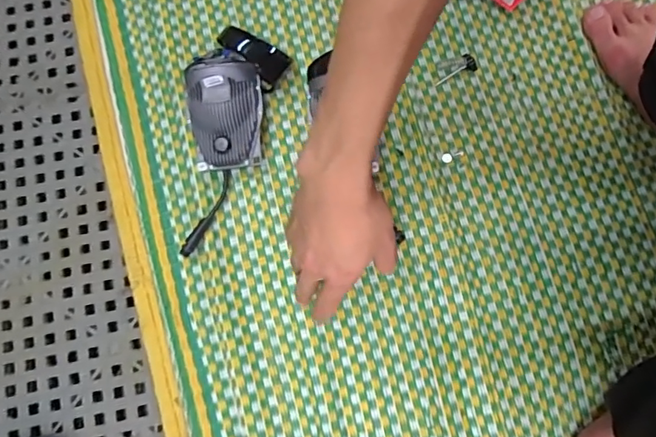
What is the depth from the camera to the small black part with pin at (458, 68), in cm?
56.1
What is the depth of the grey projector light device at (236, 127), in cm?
51.5
